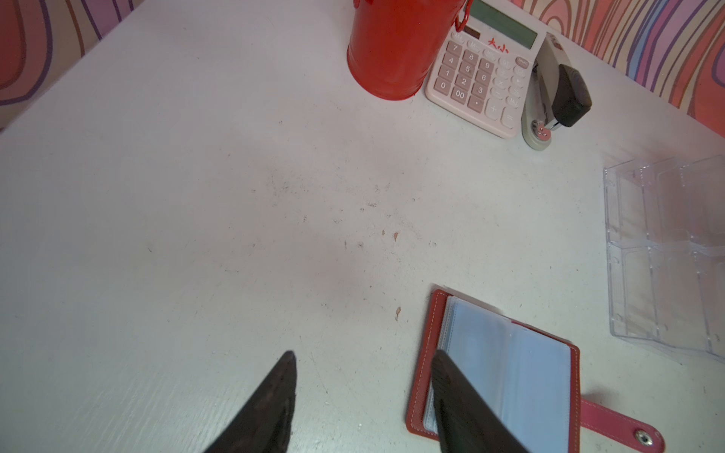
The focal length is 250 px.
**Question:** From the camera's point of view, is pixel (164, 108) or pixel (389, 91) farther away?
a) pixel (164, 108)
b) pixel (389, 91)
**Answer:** b

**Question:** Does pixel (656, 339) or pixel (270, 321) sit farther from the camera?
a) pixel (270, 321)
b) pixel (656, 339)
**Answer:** b

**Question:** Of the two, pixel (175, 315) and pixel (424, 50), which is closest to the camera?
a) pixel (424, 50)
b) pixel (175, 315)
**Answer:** b

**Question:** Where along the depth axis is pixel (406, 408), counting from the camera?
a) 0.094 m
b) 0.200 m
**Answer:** b

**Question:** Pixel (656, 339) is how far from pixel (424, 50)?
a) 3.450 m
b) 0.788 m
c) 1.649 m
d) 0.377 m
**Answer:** d

